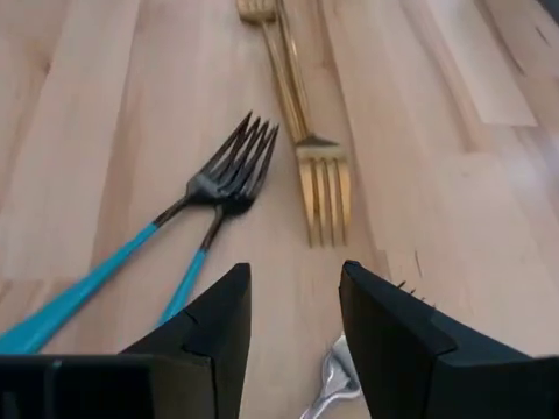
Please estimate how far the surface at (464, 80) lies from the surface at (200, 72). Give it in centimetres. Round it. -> About 18cm.
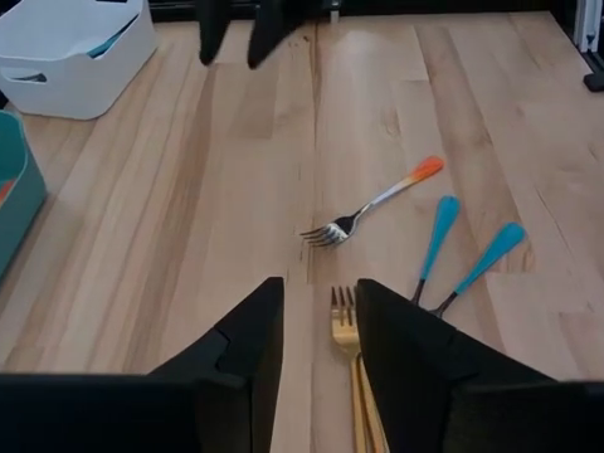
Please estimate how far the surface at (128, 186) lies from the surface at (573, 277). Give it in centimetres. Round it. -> About 41cm.
